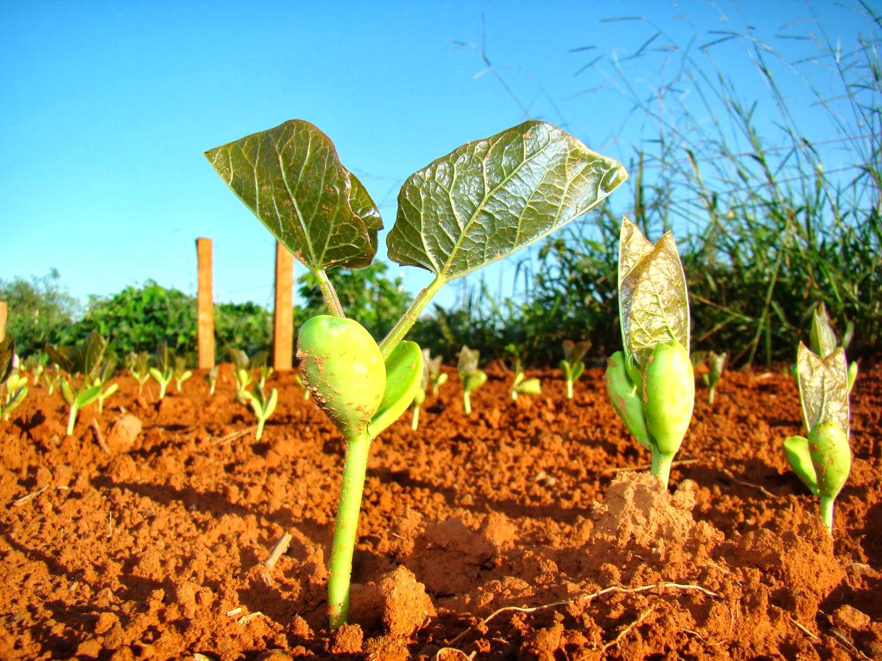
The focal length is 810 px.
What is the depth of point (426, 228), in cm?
18.6
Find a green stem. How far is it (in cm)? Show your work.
Location: (346, 528)
Endpoints: (333, 628), (361, 433)
Size in pixels = √((361 - 333)² + (628 - 433)²) = 197 px
Physical size ≈ 4.5 cm
Depth = focal length × physical size / size in pixels = 810 × 4.5 / 197 = 18.5 cm
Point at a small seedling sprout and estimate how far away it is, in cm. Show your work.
Location: (421, 236)
Endpoints: (329, 624), (523, 123)
Size in pixels = √((523 - 329)² + (624 - 123)²) = 537 px
Physical size ≈ 12.2 cm
Depth = focal length × physical size / size in pixels = 810 × 12.2 / 537 = 18.4 cm
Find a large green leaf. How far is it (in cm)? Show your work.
Location: (498, 198)
Endpoints: (386, 244), (608, 158)
Size in pixels = √((608 - 386)² + (244 - 158)²) = 238 px
Physical size ≈ 5.5 cm
Depth = focal length × physical size / size in pixels = 810 × 5.5 / 238 = 18.7 cm
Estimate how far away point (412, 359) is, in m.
0.186
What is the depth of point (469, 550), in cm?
24.7
